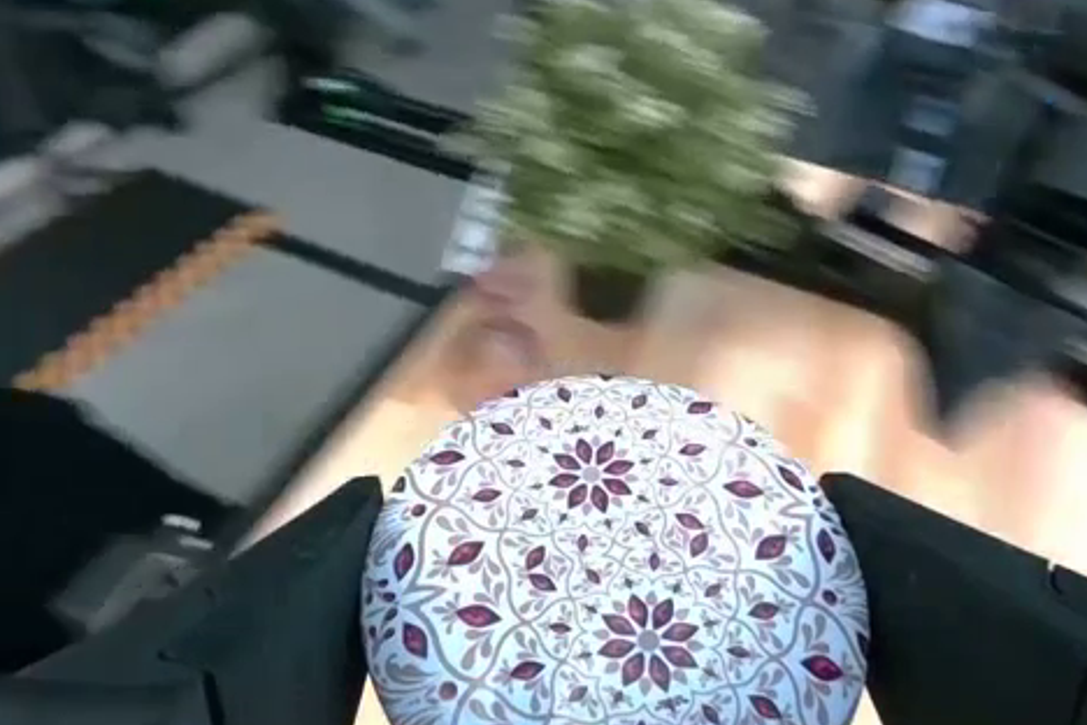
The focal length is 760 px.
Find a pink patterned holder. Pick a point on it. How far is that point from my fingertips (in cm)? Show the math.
Where the fingertips would meet: at (621, 521), depth: about 10.9 cm
Pink patterned holder: at (614, 589), depth: about 8.6 cm
Forward = object depth - fingertip depth = 8.6 - 10.9 = -2.3 cm
Right of the fingertips: about -0.3 cm
Down from the fingertips: about 0.4 cm
Straight-line distance = sqrt(forward^2 + right^2 + down^2) = sqrt((-2.3)^2 + (-0.3)^2 + 0.4^2) = 2.4 cm
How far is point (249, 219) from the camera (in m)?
1.980
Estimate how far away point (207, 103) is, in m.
2.384
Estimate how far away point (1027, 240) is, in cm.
35.5
